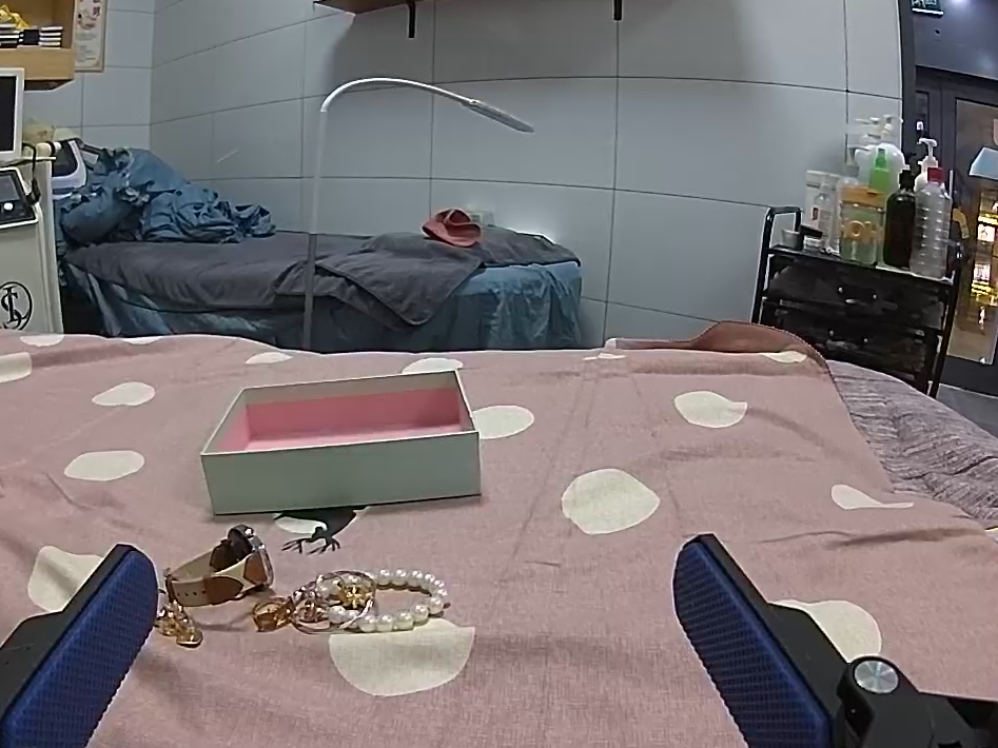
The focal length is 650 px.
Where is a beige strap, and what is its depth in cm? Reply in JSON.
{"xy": [230, 570], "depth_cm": 32.2}
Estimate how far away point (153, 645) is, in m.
0.287
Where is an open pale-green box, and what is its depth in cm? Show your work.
Pixel: (343, 457)
Edges: (200, 455), (477, 433)
Size in the image = sqrt((477 - 200)^2 + (455 - 433)^2) = 278 px
True size ≈ 19.5 cm
Depth = focal length * true size / size in the image = 650 * 19.5 / 278 = 45.6 cm
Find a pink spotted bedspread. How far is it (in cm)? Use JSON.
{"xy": [630, 705], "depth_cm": 23.5}
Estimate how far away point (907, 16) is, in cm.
98.8
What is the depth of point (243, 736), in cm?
22.9
